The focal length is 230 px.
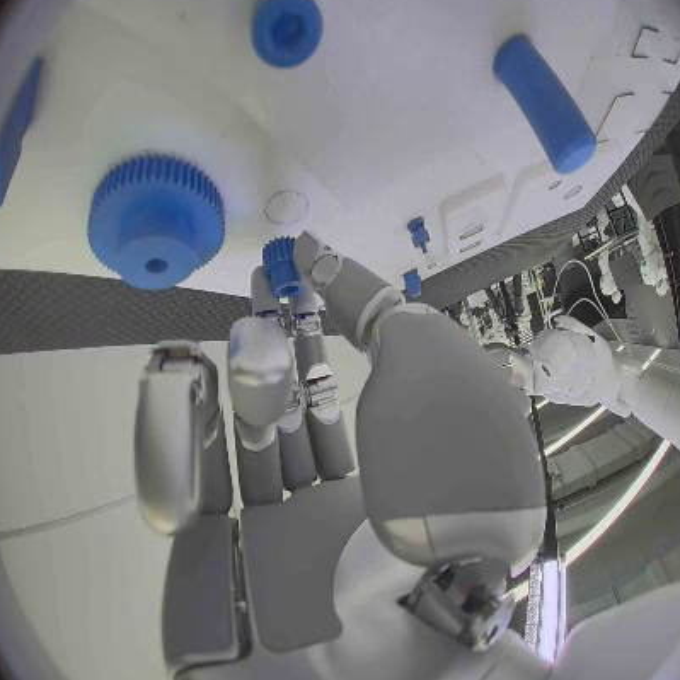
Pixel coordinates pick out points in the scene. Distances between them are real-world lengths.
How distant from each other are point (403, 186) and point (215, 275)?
0.131 meters

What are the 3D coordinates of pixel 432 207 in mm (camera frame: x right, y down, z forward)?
(67, -79, 150)

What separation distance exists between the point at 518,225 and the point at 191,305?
0.346 m

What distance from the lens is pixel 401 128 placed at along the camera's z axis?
84 millimetres

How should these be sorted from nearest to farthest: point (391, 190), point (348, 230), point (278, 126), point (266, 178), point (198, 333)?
point (278, 126), point (266, 178), point (391, 190), point (348, 230), point (198, 333)

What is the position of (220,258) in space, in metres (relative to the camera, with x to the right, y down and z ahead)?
(-0.075, -0.041, 0.130)

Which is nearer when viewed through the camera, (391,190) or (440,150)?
(440,150)

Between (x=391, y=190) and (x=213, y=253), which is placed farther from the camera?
(x=391, y=190)

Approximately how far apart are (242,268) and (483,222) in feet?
0.669

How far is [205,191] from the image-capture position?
7.6 centimetres

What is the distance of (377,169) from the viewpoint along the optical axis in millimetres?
105

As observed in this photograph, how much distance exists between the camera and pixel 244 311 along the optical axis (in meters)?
0.224

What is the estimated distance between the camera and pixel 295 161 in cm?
8.8

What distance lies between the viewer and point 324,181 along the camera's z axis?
10.4 cm

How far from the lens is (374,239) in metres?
0.173

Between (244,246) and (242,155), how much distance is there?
2.26 inches

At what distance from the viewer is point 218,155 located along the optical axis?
72mm
